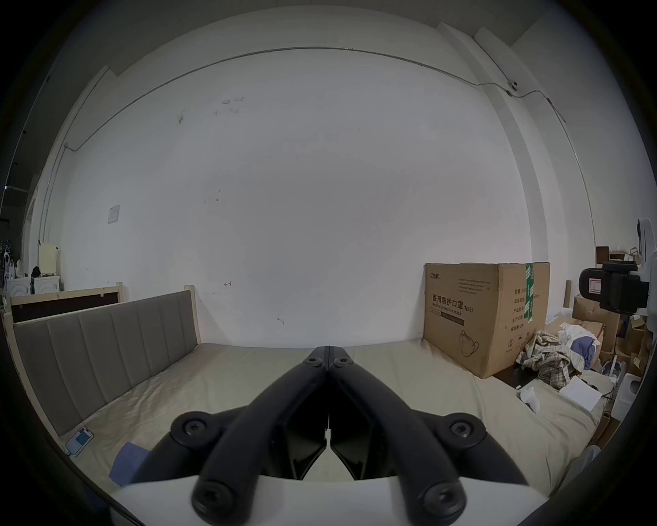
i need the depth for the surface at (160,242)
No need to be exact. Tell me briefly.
Depth: 42in.
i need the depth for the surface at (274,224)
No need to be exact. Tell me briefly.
Depth: 44in.
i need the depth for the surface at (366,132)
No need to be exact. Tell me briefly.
Depth: 45in.
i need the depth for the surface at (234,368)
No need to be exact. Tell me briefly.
Depth: 31in.
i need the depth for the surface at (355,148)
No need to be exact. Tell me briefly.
Depth: 45in.
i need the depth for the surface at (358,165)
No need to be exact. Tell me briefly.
Depth: 45in.
